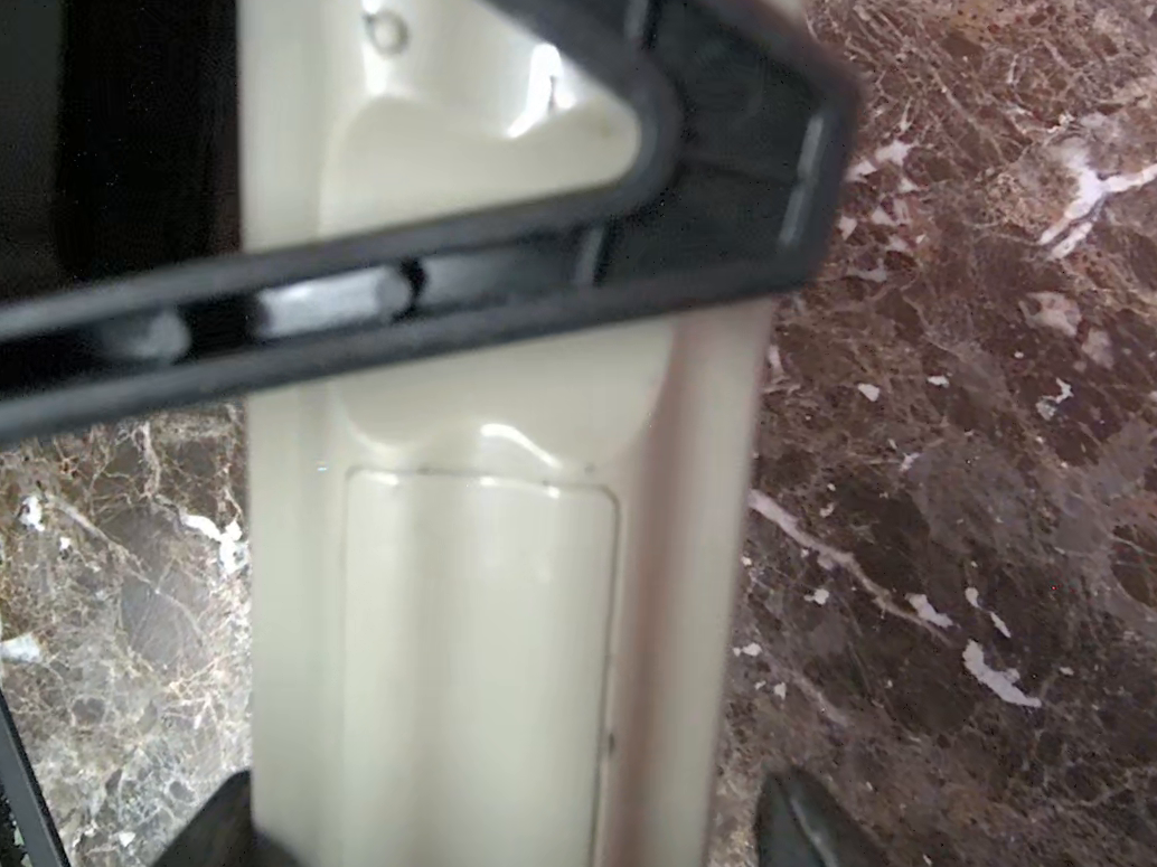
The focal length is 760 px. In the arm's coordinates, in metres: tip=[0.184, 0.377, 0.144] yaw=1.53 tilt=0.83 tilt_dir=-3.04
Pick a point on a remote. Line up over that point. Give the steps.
Remote: pixel (495, 431)
Going straight down, the gripper lands at: (503, 812)
Error right in the image ~ 0.007 m
Error up in the image ~ 0.033 m
Image right, in the arm's axes = (cos(yaw), sin(yaw)) = (cos(1.53), sin(1.53)) = (0.041, 0.999)
Image up, in the arm's axes = (-sin(yaw), cos(yaw)) = (-0.999, 0.041)
Move = error right * image right + error up * image up = 0.007 * (0.041, 0.999) + 0.033 * (-0.999, 0.041) = (-0.033, 0.008) m
Goal = tip + move = (0.184, 0.377) + (-0.033, 0.008) = (0.151, 0.385) m
Length of the move = sqrt((-0.033)**2 + 0.008**2) = 0.034 m
Lined up before the move (within 0.02 m)? 0.034 >= 0.02, so no
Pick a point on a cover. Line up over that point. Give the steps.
Cover: pixel (481, 707)
Going straight down, the gripper lands at: (503, 812)
Error right in the image ~ 0.003 m
Error up in the image ~ 0.013 m
Image right, in the arm's axes = (cos(yaw), sin(yaw)) = (cos(1.53), sin(1.53)) = (0.041, 0.999)
Image up, in the arm's axes = (-sin(yaw), cos(yaw)) = (-0.999, 0.041)
Move = error right * image right + error up * image up = 0.003 * (0.041, 0.999) + 0.013 * (-0.999, 0.041) = (-0.013, 0.004) m
Goal = tip + move = (0.184, 0.377) + (-0.013, 0.004) = (0.171, 0.381) m
Length of the move = sqrt((-0.013)**2 + 0.004**2) = 0.014 m
Lined up before the move (within 0.02 m)? 0.014 < 0.02, so yes
